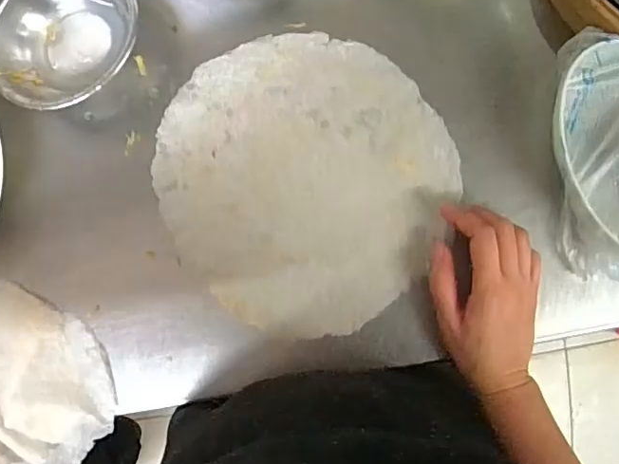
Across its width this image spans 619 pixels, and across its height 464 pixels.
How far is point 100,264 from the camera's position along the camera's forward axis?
1.662ft

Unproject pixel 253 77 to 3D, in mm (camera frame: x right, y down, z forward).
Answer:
(-40, -134, 501)

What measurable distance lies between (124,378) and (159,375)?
0.118 feet

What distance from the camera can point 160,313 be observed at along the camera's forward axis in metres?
0.503

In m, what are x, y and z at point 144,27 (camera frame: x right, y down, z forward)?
(-0.139, -0.200, 0.525)

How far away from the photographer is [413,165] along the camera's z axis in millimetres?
488

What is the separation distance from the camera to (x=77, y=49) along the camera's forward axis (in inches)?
20.50

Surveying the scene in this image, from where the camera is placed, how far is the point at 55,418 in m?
0.505

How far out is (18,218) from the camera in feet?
1.689

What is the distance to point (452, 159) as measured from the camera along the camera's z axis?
0.487 m

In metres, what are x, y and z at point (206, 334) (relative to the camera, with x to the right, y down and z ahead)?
(-0.090, 0.090, 0.499)

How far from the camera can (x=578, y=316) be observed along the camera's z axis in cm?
46.7

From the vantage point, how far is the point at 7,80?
0.486 meters
